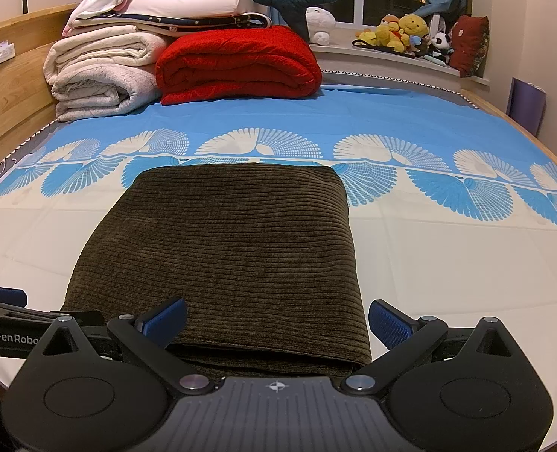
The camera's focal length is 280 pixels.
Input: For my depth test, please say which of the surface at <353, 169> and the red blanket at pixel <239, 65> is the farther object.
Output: red blanket at pixel <239, 65>
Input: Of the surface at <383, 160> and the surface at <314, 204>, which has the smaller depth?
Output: surface at <314, 204>
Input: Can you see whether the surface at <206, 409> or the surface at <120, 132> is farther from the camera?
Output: surface at <120, 132>
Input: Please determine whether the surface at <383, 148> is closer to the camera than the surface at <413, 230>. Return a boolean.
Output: false
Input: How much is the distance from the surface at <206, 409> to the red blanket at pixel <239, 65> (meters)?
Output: 0.943
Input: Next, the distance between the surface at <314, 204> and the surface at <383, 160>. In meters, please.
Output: 0.320
